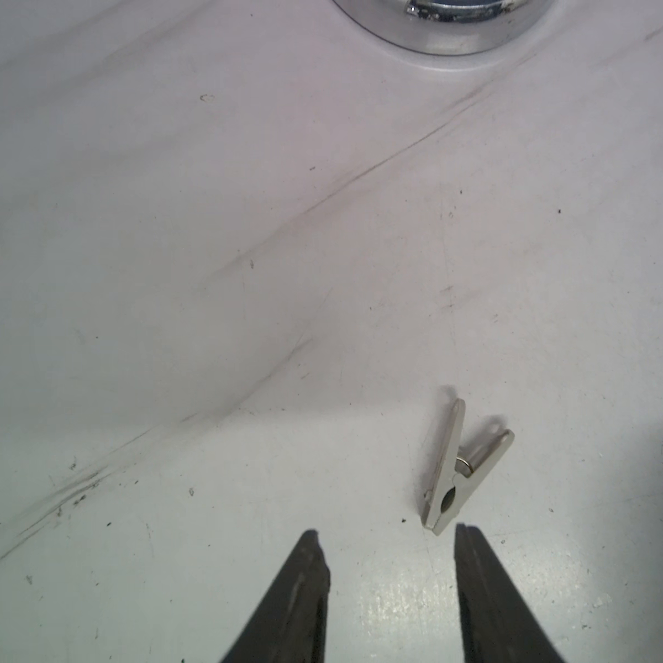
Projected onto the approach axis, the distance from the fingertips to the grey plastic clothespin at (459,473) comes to 2.5 in.
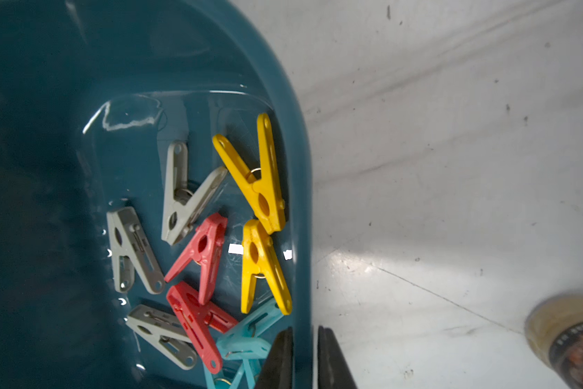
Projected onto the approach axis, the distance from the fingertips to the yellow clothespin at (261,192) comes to 1.8 in.
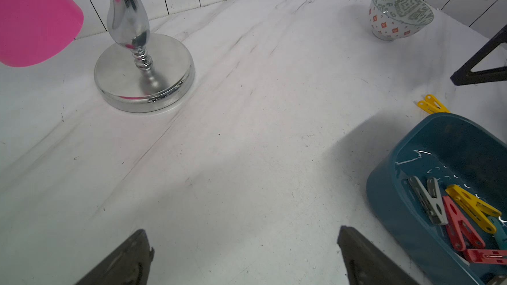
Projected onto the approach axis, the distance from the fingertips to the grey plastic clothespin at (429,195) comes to 4.7 in.
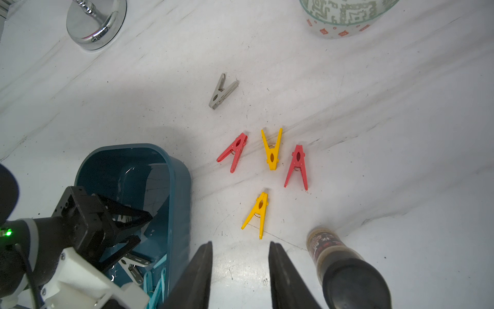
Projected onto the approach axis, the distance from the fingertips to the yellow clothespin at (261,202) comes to 4.8 in.
